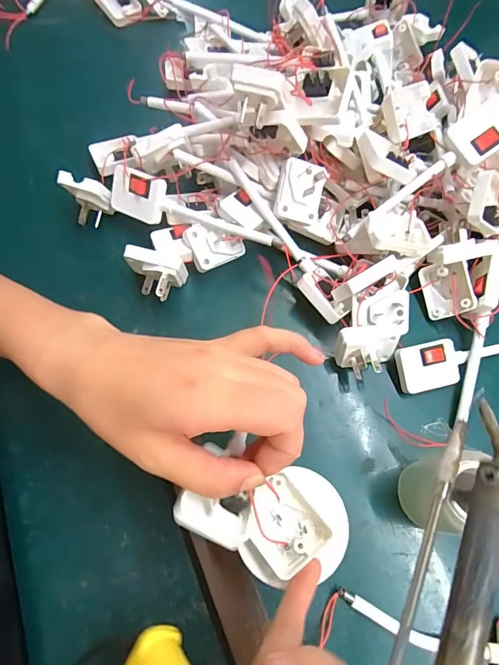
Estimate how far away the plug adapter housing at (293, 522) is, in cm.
22.1
